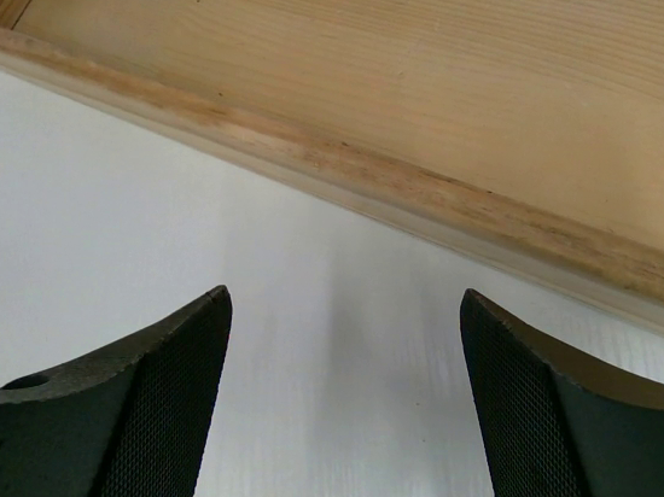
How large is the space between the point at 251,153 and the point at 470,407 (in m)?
0.151

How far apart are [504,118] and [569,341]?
0.356 ft

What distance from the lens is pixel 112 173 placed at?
0.304m

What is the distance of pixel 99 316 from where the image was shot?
0.277 metres

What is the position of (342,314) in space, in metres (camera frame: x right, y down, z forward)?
(0.005, 0.032, 0.231)

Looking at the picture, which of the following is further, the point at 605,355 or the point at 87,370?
the point at 605,355

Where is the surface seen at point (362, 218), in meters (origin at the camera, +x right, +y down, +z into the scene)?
(0.016, -0.015, 0.241)

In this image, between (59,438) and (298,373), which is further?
(298,373)

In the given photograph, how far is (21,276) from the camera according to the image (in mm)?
306

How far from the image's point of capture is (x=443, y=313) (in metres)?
0.215

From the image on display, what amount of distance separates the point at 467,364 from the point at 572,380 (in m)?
0.064

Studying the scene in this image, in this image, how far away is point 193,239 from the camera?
0.271m

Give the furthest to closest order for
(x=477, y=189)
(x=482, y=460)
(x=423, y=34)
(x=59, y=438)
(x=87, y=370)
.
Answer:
(x=423, y=34)
(x=482, y=460)
(x=477, y=189)
(x=87, y=370)
(x=59, y=438)

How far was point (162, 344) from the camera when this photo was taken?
0.329 ft

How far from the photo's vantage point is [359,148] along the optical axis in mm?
194

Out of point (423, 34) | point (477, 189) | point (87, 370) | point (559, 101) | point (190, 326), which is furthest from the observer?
point (423, 34)

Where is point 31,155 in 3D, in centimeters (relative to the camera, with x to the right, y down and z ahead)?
(-20.7, -6.5, 33.3)

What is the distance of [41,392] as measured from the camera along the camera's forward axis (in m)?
0.072

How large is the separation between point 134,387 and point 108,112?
27.8cm

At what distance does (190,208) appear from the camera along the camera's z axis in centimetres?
27.7

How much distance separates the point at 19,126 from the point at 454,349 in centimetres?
33.7

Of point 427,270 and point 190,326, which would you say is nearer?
point 190,326

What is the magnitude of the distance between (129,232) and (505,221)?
21.9 cm
